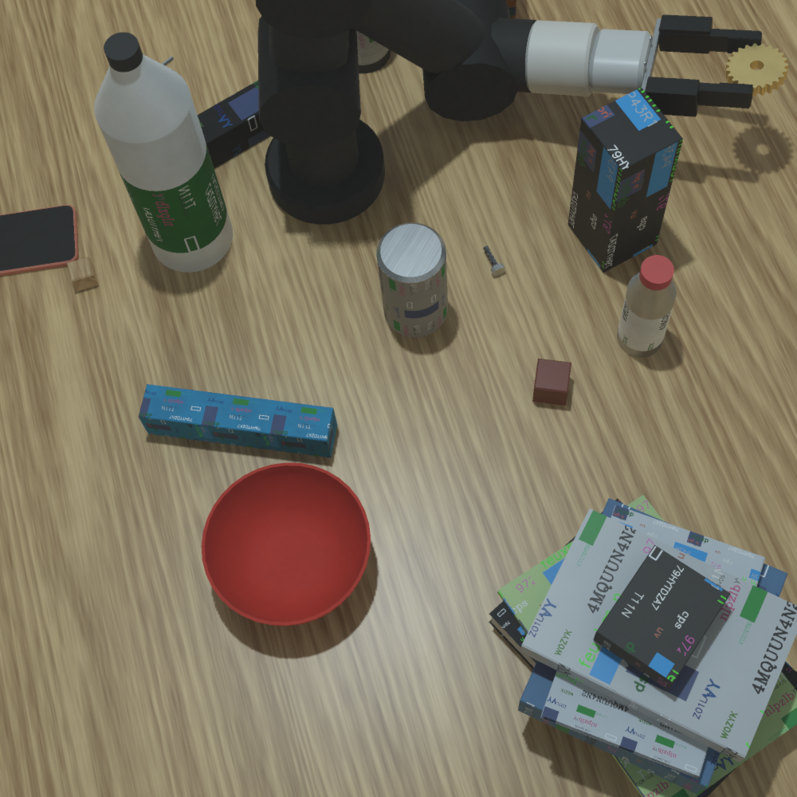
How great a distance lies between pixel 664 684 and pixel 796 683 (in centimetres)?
16.6

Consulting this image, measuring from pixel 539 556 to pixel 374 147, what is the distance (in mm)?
471

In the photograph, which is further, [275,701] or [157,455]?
[157,455]

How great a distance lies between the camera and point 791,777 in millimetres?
1142

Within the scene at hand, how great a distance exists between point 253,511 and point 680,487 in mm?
409

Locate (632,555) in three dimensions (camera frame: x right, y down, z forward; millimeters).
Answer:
(197, 132, 1106)

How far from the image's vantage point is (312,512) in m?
1.254

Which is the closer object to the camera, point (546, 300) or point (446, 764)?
point (446, 764)

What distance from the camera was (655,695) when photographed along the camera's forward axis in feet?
3.470

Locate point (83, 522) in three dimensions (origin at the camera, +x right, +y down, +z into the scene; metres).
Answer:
(-0.306, 0.120, 1.273)

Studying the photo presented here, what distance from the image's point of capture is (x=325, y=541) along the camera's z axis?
1247 millimetres

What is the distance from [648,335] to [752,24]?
444 millimetres

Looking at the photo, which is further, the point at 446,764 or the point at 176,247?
the point at 176,247

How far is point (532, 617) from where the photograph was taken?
1.172 m

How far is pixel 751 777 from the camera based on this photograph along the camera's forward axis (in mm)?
1144

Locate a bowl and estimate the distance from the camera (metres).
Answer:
[286,543], 1.249 metres

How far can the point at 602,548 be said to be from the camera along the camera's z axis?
1.110 m

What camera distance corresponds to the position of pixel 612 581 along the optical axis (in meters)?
1.098

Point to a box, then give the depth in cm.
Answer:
(622, 178), 119.9 cm
